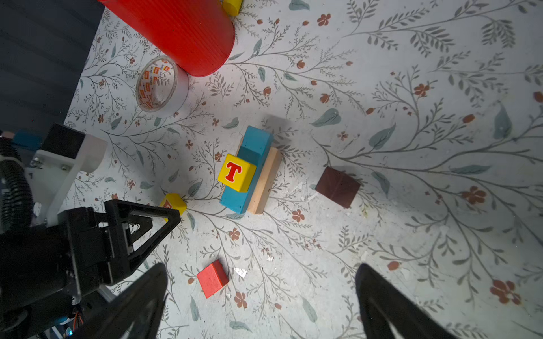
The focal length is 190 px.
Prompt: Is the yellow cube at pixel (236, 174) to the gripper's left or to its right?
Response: left

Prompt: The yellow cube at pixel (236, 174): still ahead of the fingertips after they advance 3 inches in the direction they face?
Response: Yes

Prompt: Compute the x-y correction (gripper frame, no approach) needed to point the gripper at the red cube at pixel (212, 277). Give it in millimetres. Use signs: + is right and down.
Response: [-60, 137]

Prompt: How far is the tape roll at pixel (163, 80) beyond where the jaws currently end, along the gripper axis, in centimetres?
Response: 30.6

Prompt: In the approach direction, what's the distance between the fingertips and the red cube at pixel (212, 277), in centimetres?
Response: 9.4

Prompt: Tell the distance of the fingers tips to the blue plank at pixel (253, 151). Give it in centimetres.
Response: 13.3

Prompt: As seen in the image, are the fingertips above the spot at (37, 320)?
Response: Yes

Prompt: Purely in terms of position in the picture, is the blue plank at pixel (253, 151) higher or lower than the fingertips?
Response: Higher

